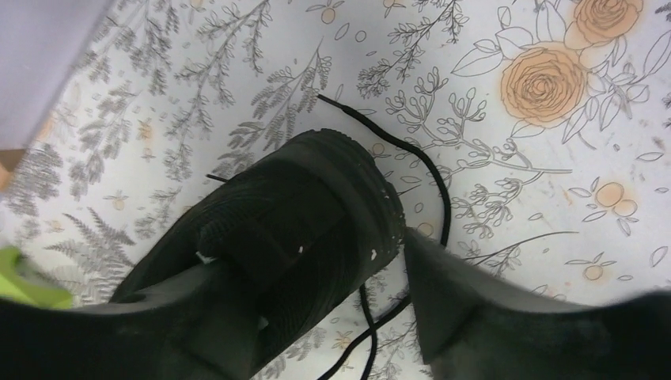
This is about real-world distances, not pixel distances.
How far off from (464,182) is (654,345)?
16.1 centimetres

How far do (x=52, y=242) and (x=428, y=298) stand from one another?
0.325 meters

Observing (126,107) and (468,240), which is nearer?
(468,240)

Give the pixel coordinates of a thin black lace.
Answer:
(440, 183)

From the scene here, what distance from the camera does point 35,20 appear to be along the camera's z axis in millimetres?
219

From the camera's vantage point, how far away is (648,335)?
0.036 meters

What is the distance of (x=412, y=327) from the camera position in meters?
0.213

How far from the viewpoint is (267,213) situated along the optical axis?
0.114 metres

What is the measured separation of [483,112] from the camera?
0.596 feet

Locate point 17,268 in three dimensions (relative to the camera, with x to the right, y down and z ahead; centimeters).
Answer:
(-27.5, 6.4, 29.1)

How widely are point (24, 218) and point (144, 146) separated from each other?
0.489 ft

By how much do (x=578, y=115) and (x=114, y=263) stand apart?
1.087 ft

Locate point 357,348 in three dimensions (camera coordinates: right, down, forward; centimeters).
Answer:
(1.2, 10.2, 22.6)

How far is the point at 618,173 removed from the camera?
6.69 inches

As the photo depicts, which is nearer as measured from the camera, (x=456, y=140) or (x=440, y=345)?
(x=440, y=345)

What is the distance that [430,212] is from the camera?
0.650 ft

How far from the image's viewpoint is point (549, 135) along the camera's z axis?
0.175 metres

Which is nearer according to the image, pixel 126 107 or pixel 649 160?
pixel 649 160
